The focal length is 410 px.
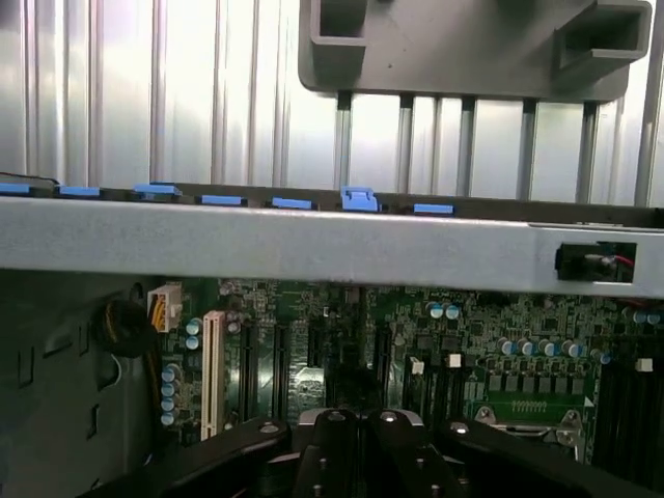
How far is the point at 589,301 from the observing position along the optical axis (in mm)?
250

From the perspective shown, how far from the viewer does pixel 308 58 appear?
0.820 ft

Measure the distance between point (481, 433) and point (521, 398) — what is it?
0.184 meters

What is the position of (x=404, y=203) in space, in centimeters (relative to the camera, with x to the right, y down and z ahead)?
(4.4, -3.0, 24.6)

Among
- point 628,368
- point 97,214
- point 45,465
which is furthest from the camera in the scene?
point 628,368

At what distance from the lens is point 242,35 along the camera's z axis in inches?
9.99

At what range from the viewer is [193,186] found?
0.812 ft

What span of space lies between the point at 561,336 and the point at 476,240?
0.197m

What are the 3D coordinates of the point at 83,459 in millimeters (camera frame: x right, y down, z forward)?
(-114, 95, 186)

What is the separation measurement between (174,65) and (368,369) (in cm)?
22.4

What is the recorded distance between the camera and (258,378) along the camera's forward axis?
25.1 centimetres

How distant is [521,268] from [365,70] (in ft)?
0.642

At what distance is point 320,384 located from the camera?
0.252 metres

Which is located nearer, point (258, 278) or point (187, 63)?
point (258, 278)

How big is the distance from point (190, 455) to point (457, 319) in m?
0.195

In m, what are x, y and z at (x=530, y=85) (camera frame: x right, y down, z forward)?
(0.126, -0.106, 0.255)

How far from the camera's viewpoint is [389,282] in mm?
97

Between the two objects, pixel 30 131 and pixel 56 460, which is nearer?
pixel 56 460

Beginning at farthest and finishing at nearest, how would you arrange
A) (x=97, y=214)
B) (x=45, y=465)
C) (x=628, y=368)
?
1. (x=628, y=368)
2. (x=45, y=465)
3. (x=97, y=214)

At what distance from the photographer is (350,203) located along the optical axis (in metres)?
0.126

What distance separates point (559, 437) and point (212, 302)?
23.2 cm

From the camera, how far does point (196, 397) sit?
252 millimetres

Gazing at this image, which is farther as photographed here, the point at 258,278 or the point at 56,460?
the point at 56,460
